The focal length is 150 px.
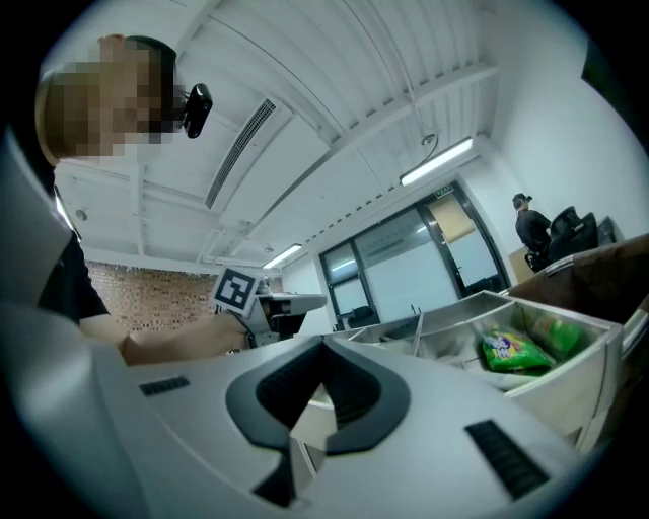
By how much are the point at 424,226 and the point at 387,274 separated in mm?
1273

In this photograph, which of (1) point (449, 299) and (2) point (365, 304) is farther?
(2) point (365, 304)

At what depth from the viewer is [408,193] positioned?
8.780ft

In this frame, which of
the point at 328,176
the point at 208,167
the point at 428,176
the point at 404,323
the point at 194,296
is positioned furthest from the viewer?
the point at 194,296

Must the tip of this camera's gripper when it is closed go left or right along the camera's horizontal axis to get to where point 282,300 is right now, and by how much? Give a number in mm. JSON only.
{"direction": "left", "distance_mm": 65}

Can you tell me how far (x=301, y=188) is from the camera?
1.99 m

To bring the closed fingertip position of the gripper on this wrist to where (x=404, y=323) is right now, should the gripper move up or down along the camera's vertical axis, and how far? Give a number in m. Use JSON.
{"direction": "down", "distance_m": 0.172}

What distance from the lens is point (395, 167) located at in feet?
7.53

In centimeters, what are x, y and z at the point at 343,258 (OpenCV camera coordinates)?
(46.1, 1.5, 384.2)

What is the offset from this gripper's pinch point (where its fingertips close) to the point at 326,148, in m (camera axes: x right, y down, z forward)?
(0.017, -1.187, 1.273)

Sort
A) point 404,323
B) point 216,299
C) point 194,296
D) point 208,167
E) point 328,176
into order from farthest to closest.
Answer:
point 194,296 > point 328,176 > point 208,167 > point 404,323 > point 216,299

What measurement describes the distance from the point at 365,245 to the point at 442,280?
1.81m

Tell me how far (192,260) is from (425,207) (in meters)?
5.51

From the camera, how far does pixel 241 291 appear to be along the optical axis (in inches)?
8.27

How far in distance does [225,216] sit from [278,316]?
2.19m

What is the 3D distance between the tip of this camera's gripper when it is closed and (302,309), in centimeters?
16.2

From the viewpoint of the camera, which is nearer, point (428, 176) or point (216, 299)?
point (216, 299)

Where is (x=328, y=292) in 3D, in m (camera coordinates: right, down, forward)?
(0.075, 0.854, 3.772)

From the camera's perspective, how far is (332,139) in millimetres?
1632

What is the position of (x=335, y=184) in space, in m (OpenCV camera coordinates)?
(0.168, -1.222, 2.396)

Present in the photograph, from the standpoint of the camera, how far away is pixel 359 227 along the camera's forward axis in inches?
137.46

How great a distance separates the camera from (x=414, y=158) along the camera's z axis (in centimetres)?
214.6

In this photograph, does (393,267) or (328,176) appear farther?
(393,267)

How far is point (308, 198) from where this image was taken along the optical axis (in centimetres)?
251.9

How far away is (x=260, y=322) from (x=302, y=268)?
397.5cm

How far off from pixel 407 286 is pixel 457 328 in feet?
9.90

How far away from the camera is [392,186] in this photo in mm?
2751
